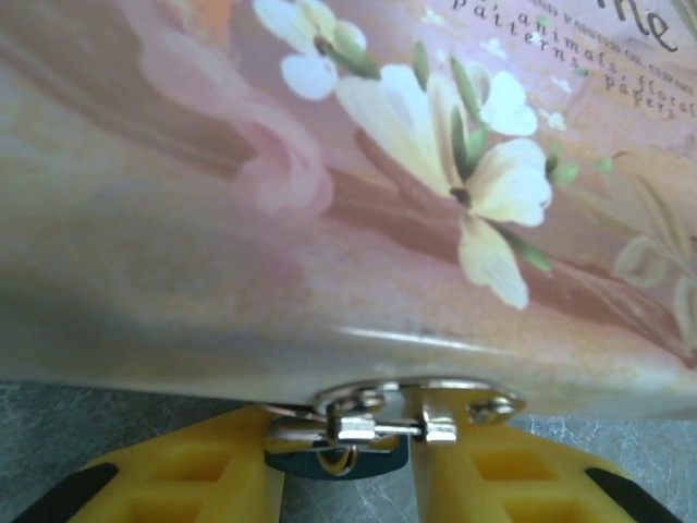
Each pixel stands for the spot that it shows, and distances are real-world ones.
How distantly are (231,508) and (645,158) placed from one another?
0.09 m

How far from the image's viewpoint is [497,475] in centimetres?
7.2

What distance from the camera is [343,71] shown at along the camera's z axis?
58mm

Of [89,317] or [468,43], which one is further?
[468,43]

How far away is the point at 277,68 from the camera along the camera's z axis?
5.5cm

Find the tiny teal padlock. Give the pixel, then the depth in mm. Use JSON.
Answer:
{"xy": [386, 465], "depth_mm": 89}

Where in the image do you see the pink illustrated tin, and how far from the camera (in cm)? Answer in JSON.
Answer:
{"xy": [328, 218], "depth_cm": 5.2}

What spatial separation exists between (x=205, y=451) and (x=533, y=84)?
8.2 cm

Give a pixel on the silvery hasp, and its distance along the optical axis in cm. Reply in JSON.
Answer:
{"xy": [419, 409], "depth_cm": 6.0}

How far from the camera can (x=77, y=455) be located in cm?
8.8

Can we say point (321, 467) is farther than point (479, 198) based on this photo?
Yes

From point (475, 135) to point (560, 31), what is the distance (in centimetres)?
3.3

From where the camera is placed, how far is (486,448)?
7.1 centimetres

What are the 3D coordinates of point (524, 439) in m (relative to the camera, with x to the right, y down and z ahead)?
(0.031, 0.030, 0.072)

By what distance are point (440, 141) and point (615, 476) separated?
5.5cm

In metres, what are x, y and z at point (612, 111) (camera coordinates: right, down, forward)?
(0.049, -0.028, 0.078)

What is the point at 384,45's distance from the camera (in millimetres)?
61

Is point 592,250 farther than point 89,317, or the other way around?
point 592,250

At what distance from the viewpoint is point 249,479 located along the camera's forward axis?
61mm

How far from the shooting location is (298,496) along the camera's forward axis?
0.10 meters
